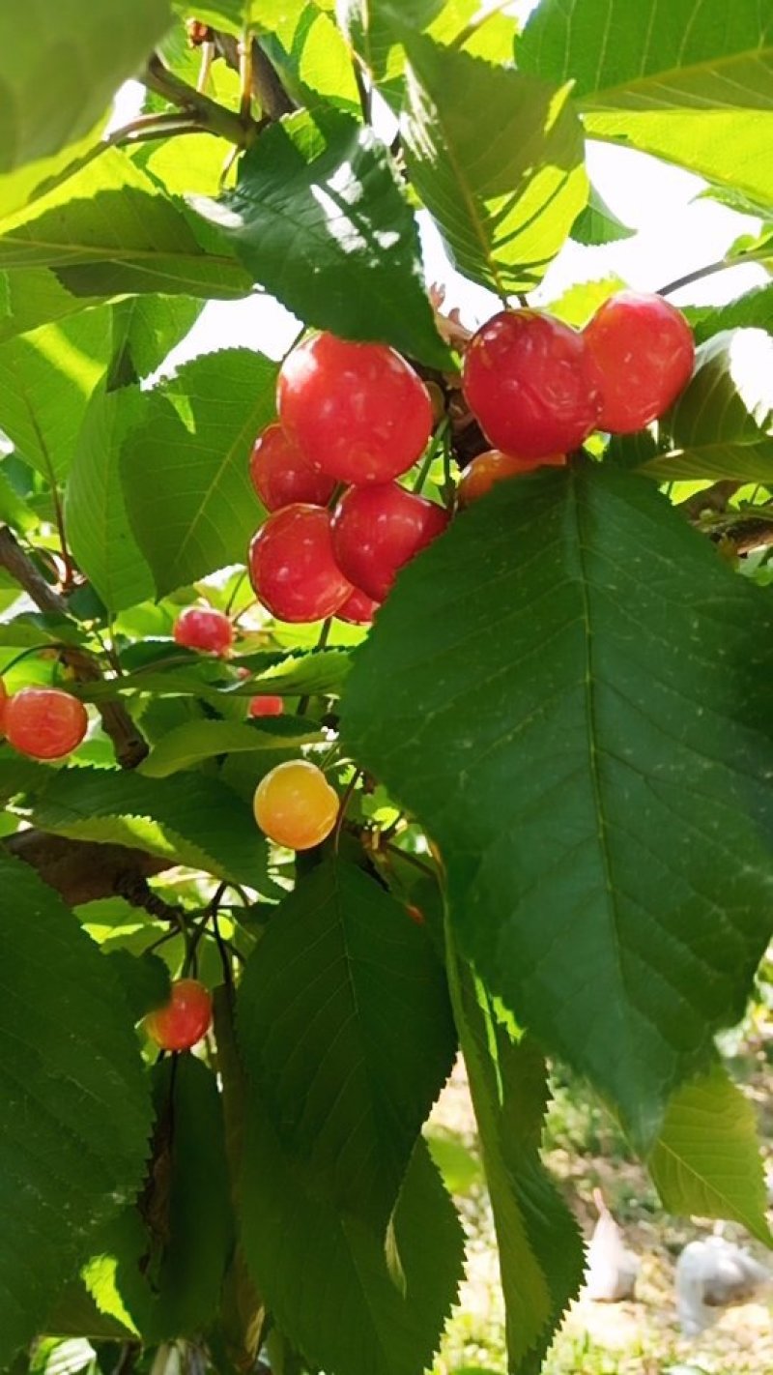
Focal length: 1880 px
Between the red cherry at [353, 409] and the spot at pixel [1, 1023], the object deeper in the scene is the spot at pixel [1, 1023].
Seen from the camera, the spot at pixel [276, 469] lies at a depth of 32 centimeters.
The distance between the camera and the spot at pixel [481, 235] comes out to 28 centimeters.
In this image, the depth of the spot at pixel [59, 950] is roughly 35 centimeters.
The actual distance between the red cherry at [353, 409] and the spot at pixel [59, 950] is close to 13 centimeters.
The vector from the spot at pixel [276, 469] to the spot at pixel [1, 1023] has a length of 11 centimeters.
